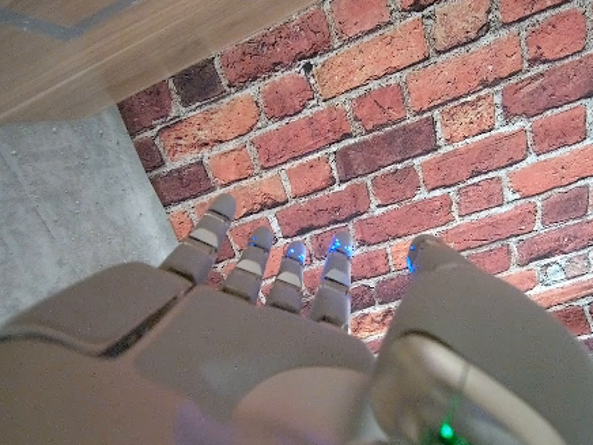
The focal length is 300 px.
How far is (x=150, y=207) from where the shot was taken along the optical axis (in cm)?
64.9

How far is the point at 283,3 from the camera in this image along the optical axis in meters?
0.44

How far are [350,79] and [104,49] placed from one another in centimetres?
35.1

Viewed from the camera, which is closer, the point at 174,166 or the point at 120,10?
the point at 120,10

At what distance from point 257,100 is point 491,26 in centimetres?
38.9

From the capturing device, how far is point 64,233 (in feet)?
1.61

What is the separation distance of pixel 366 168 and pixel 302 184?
124mm

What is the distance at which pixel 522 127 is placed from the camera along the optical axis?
51.1 cm

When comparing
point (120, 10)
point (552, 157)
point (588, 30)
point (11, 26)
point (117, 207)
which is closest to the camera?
point (11, 26)

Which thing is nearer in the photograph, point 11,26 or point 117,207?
point 11,26

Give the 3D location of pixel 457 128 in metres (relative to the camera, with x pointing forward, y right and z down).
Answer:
(0.523, 0.282, -0.151)

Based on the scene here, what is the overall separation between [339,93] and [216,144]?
23.9cm

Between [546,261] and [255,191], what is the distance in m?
0.60

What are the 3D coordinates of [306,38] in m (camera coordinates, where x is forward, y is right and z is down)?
(0.509, 0.018, -0.278)

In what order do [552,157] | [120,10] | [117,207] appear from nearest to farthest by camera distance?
[120,10] < [552,157] < [117,207]

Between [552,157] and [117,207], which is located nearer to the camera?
[552,157]

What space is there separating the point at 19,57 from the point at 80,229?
27.8 cm

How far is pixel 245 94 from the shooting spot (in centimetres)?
54.5

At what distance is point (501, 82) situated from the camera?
1.623ft

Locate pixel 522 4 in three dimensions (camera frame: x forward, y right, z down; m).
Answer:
(0.459, 0.345, -0.305)

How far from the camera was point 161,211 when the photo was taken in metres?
0.65

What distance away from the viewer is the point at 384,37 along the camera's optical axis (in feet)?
1.62

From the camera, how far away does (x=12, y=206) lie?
16.90 inches
